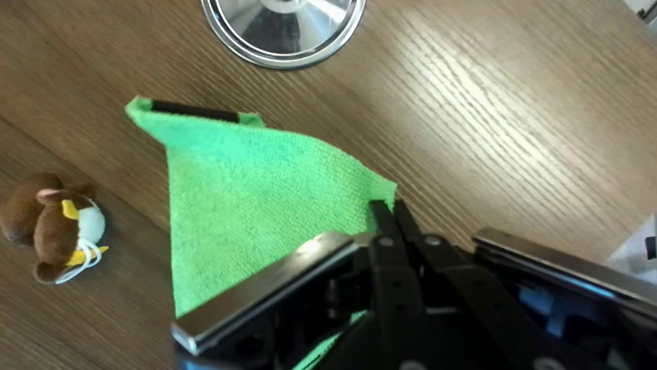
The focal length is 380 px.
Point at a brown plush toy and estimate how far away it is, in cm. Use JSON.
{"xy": [51, 215], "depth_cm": 21.4}
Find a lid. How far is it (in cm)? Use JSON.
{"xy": [284, 34], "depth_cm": 23.9}
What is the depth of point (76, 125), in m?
0.249
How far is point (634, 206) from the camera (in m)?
0.252
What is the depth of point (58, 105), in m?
0.247
